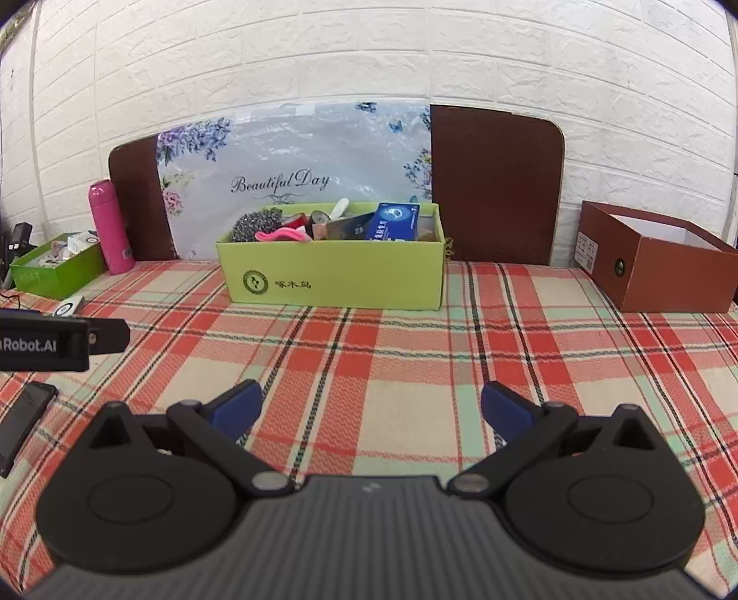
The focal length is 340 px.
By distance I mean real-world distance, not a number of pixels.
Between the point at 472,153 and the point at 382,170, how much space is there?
14.0 centimetres

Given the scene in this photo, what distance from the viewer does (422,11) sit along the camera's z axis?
382 mm

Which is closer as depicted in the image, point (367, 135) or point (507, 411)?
point (507, 411)

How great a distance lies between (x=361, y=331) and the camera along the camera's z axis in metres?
0.38

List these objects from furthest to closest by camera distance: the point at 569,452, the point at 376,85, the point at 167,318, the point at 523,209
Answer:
the point at 523,209 → the point at 376,85 → the point at 167,318 → the point at 569,452

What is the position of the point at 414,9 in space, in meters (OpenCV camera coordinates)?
(0.068, -0.441, 0.381)

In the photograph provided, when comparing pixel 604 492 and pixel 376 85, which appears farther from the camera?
pixel 376 85

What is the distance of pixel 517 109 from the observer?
440 mm

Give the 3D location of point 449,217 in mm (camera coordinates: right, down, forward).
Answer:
(125, -126, 517)

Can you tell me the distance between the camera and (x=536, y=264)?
1.743ft

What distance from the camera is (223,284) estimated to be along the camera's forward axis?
49.3cm

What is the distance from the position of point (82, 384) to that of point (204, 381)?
6.94 inches

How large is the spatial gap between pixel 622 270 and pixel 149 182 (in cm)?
81.0

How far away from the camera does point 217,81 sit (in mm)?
464

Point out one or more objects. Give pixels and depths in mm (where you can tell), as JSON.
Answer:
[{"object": "black phone", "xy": [20, 422]}, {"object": "light green box", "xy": [332, 281], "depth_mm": 408}, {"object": "blue carton", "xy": [394, 222], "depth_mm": 421}, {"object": "brown box", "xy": [660, 263], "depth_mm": 332}]

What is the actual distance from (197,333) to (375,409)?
246 millimetres

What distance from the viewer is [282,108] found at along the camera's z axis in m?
0.47

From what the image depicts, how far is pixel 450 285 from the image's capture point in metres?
0.47
